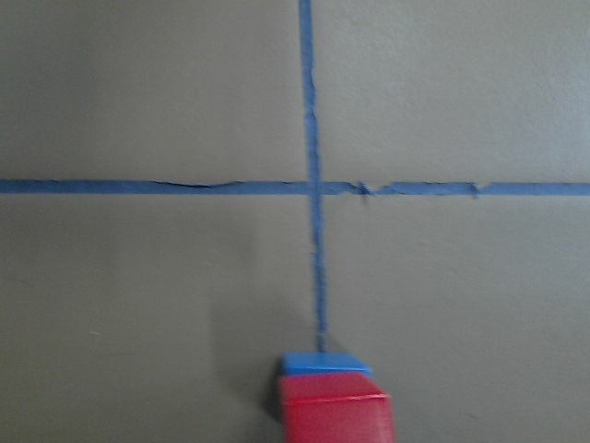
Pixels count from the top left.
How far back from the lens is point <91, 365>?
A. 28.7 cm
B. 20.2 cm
A. 28.7 cm

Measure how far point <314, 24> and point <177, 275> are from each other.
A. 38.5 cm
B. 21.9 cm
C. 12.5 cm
B. 21.9 cm

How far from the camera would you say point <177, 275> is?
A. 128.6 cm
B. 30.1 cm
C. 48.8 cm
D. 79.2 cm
B. 30.1 cm

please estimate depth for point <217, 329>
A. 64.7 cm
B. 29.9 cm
B. 29.9 cm

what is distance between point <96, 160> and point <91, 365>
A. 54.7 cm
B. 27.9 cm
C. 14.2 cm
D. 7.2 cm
C. 14.2 cm

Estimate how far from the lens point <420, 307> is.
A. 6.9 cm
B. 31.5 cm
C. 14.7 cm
B. 31.5 cm

